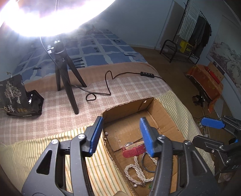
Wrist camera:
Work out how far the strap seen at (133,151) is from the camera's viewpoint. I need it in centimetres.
It's roughly 15.8 cm from the lens.
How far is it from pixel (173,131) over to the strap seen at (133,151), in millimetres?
Around 132 mm.
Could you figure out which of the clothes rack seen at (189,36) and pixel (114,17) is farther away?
The clothes rack seen at (189,36) is further away.
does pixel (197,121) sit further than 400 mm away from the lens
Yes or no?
Yes.
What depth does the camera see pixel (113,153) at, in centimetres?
19.0 cm.
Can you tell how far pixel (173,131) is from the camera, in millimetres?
Somewhere near 211 mm.
